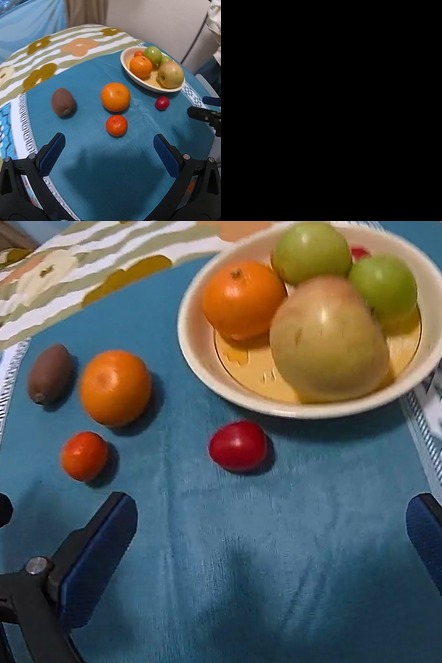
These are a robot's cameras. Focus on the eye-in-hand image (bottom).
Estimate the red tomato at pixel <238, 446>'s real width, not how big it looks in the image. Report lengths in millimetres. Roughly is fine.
Best guess: 36 millimeters.
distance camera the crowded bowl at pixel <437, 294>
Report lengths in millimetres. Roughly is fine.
I'd estimate 197 millimeters.
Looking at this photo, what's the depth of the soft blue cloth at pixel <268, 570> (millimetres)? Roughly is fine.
It's about 165 millimeters away.
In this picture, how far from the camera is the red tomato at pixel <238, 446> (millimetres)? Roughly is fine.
The red tomato at pixel <238, 446> sits about 181 millimeters away.
